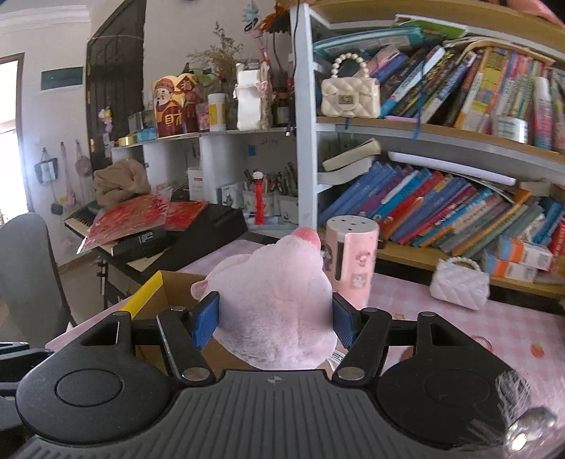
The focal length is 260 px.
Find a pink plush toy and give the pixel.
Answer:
(279,300)

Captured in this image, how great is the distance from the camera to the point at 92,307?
1.513 m

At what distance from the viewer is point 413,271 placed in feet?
1.725

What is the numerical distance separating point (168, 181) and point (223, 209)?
1.733ft

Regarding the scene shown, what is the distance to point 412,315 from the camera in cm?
40.5

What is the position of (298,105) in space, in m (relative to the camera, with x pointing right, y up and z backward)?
(0.055, 0.279, -0.518)

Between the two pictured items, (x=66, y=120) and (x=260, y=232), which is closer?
(x=260, y=232)

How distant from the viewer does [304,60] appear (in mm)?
469

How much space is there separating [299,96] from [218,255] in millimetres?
424

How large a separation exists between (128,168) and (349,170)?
95.0 centimetres

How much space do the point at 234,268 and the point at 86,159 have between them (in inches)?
102.66

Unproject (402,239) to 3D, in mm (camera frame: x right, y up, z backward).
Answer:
(307, -13, -575)

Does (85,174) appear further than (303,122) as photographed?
Yes

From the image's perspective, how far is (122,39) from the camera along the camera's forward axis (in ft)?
4.061

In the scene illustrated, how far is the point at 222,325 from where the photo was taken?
0.116 m

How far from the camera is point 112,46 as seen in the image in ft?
4.356

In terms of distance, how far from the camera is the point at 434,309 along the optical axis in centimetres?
40.9

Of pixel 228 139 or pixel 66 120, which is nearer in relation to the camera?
pixel 228 139
